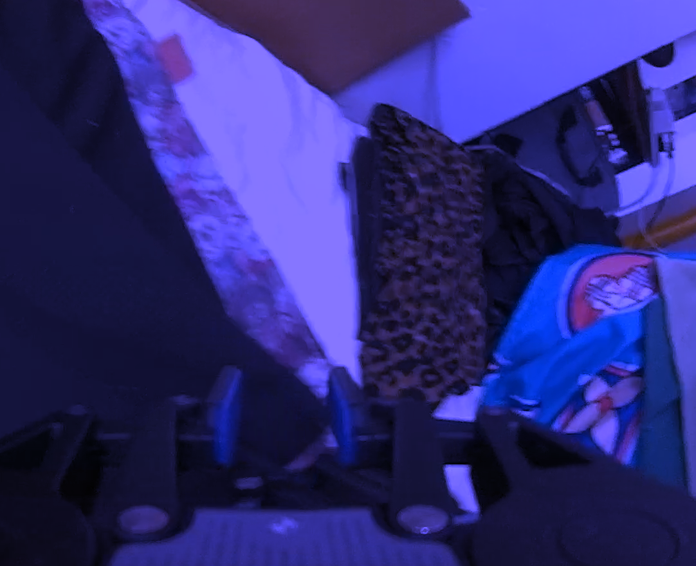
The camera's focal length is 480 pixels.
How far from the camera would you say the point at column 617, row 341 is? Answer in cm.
51.9
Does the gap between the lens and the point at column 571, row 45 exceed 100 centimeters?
Nope.
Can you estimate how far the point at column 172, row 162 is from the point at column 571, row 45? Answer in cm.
47.4
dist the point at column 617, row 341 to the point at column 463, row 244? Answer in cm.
23.2
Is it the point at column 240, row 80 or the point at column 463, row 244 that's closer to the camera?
point at column 240, row 80
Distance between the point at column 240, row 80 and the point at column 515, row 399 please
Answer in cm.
51.2
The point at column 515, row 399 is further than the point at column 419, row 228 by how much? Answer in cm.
14.7
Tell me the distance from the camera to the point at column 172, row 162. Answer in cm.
32.9
